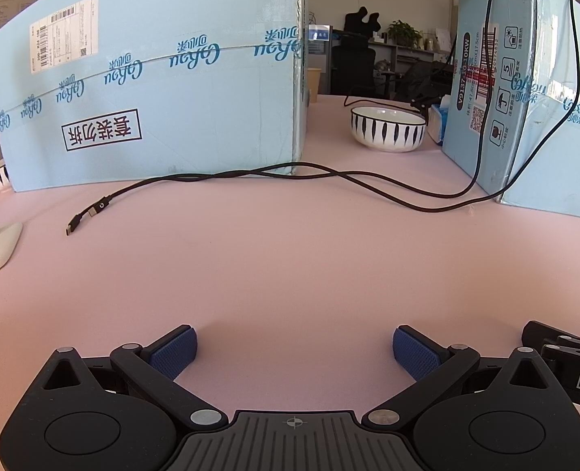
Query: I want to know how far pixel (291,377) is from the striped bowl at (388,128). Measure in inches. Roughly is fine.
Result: 13
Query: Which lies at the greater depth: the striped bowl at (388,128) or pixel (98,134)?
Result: striped bowl at (388,128)
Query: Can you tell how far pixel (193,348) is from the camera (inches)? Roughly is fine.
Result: 5
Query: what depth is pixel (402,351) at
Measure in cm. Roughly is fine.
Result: 13
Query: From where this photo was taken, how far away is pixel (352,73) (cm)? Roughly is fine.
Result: 278
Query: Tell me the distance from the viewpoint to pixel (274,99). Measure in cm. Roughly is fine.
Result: 27
